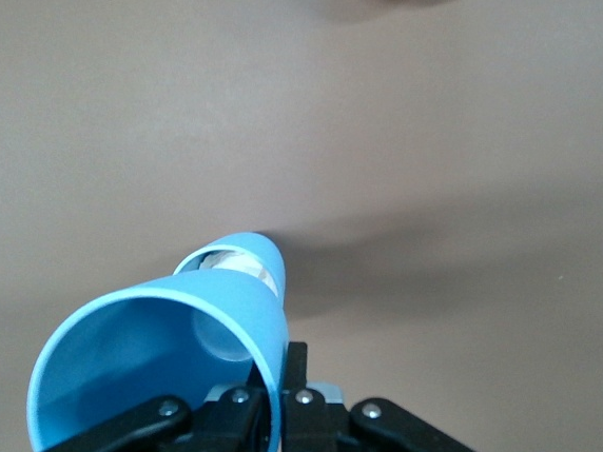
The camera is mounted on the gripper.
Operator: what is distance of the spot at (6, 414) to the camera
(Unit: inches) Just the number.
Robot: 16.9
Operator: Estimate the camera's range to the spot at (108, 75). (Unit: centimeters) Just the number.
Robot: 35.8
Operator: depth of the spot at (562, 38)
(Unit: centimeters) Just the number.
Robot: 33.1
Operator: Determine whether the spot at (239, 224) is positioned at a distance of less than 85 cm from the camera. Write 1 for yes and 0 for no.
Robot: 1
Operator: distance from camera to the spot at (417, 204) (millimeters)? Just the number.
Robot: 364
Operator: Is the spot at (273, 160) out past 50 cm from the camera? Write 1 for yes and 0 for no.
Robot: 0
